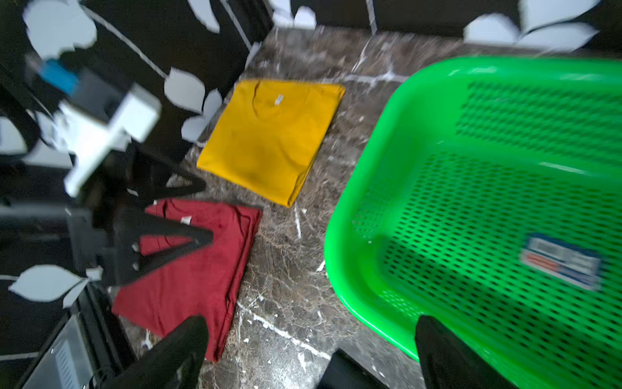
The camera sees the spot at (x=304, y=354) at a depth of 0.28 m.
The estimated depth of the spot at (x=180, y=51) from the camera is 0.45 m.
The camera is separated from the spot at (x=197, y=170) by 0.49 m.
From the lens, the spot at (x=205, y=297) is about 0.35 m away.
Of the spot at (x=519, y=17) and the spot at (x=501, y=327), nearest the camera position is the spot at (x=501, y=327).
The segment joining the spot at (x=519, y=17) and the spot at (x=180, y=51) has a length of 0.58 m.
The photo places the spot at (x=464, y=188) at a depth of 0.27 m.
